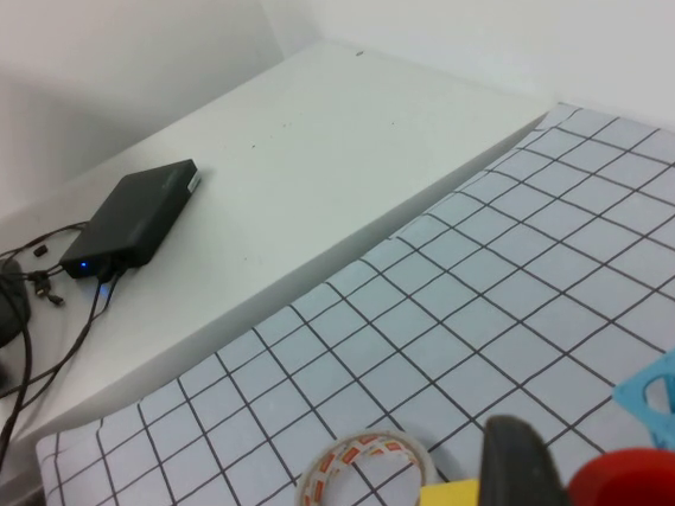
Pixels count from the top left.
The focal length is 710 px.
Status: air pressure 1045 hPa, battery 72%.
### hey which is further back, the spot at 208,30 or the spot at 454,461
the spot at 208,30

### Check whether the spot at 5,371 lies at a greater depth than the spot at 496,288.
yes

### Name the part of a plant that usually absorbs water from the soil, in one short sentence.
The roots usually absorb water from the soil.

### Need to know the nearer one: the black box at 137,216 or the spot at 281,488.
the spot at 281,488

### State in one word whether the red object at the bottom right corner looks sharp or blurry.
Blurry

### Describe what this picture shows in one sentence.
A tilted view shows a white surface with dark grid lines holding a pale ring-shaped item and some colourful objects, beside a plain white ledge with a black box and cables on it.

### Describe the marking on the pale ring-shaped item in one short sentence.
It has orange-red patches along its inner side.

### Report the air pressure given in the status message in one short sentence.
The air pressure is 1045 hPa.

